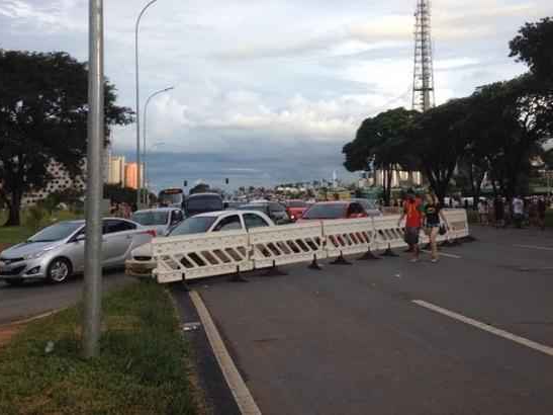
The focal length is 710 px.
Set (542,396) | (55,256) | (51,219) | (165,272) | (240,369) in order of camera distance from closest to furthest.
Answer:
(542,396), (240,369), (165,272), (55,256), (51,219)

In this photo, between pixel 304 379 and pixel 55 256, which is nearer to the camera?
pixel 304 379

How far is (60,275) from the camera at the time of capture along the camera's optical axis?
679 inches

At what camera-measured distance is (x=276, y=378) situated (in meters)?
7.03

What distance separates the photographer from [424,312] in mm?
10318

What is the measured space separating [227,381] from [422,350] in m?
2.31

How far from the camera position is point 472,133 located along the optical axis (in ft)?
165

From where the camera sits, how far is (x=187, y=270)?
14.6 meters

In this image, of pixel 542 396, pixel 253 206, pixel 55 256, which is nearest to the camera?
pixel 542 396

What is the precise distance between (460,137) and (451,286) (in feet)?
141

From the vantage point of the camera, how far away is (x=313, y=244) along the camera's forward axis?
1760cm

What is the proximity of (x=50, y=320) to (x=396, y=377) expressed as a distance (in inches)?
206

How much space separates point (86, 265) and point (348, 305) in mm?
5344

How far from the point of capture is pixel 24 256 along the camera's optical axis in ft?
55.3

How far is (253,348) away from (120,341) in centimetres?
156

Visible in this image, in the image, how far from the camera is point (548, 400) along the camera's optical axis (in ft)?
19.2

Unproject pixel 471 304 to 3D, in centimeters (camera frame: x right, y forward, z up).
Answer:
(299, 1083, -148)

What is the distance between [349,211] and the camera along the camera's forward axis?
2287cm

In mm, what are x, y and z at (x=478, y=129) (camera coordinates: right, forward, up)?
(14108, 49309, 5469)

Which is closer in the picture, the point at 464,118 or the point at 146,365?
the point at 146,365

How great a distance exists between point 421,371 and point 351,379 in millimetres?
721

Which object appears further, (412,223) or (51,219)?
(51,219)

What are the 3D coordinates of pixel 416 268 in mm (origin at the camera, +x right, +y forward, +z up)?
(3216, 16354, -1411)
